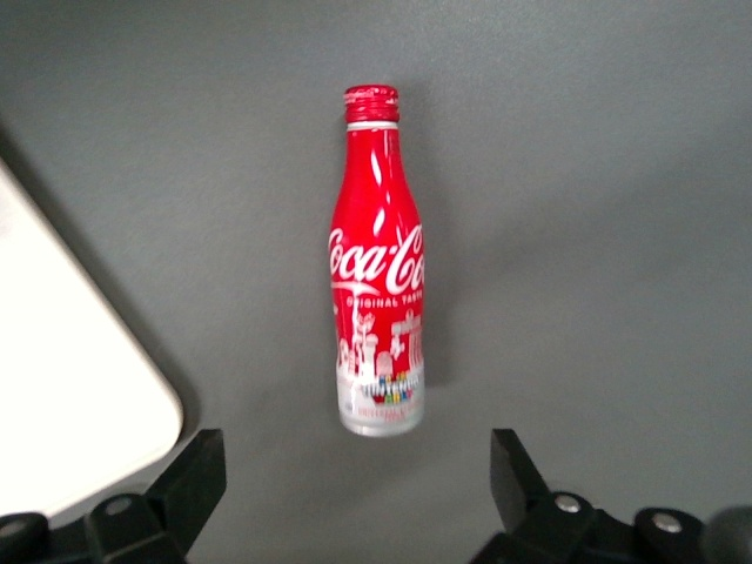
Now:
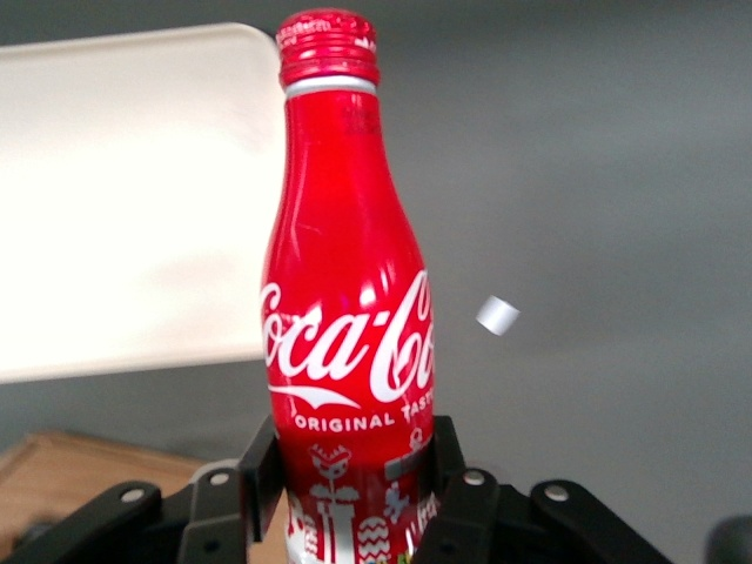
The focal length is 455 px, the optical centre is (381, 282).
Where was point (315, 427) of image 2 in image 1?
moved
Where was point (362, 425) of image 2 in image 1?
moved
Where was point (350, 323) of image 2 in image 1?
moved
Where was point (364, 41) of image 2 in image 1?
moved
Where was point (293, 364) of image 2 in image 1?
moved
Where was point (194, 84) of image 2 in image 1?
out of view
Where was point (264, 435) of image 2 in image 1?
on the gripper
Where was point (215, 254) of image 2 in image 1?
[11, 369]
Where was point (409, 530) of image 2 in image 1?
moved
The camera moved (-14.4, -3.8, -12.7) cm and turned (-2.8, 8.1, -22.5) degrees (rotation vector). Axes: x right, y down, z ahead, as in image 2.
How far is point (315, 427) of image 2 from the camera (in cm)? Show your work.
Match in image 1: it moved, so can't triangulate
Depth by eye ~ 11.8 cm
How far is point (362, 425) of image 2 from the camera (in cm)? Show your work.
Match in image 1: it moved, so can't triangulate
Depth by eye ~ 11.7 cm
